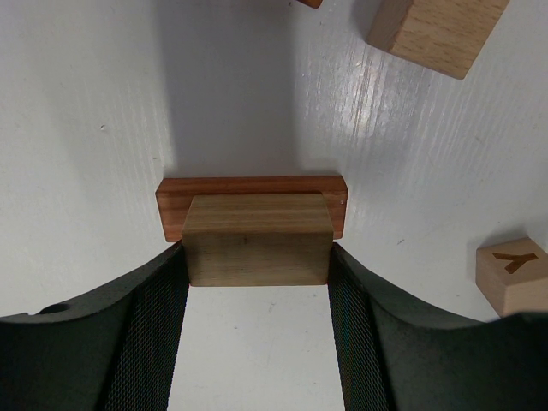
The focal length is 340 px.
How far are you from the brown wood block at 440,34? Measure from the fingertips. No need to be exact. 104 mm.
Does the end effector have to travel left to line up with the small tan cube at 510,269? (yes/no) No.
